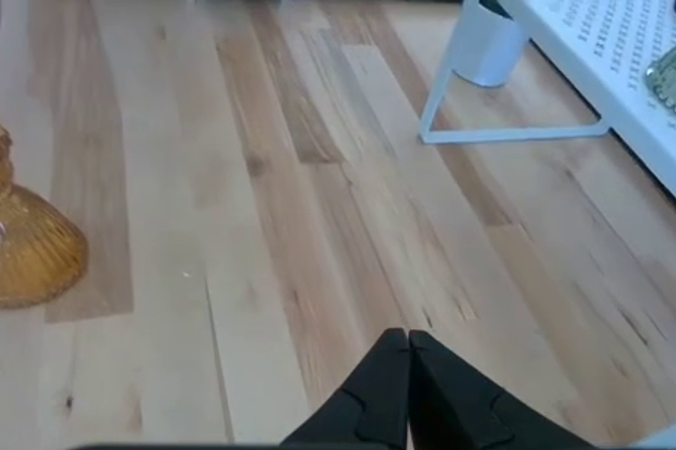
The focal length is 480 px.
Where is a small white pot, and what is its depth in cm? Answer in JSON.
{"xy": [494, 37], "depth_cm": 47.6}
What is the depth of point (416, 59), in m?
0.521
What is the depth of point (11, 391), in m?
0.238
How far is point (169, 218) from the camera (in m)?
0.323
